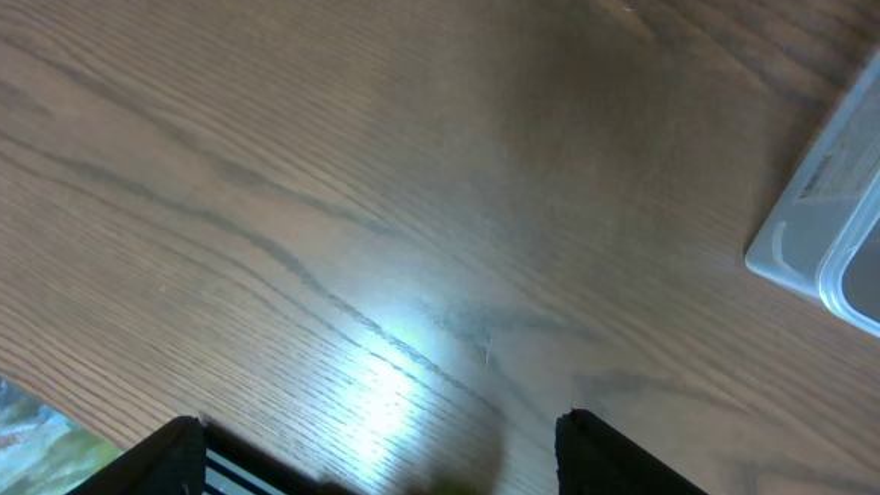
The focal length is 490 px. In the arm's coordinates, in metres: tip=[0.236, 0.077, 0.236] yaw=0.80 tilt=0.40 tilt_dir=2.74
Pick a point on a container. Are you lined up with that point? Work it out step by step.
Container: at (814, 252)
Where the gripper would land: (451, 280)
Error right in the picture ≈ 0.174 m
Error up in the picture ≈ 0.029 m
Picture right, in the arm's axes = (cos(yaw), sin(yaw)) = (cos(0.80), sin(0.80)) = (0.697, 0.717)
Picture up, in the arm's axes = (-sin(yaw), cos(yaw)) = (-0.717, 0.697)
Move = error right * picture right + error up * picture up = 0.174 * (0.697, 0.717) + 0.029 * (-0.717, 0.697) = (0.100, 0.145) m
New position = tip + move = (0.236, 0.077) + (0.100, 0.145) = (0.336, 0.222) m
Length of the move = sqrt(0.100^2 + 0.145^2) = 0.176 m
Lined up (within 0.02 m)? 0.176 >= 0.02, so no
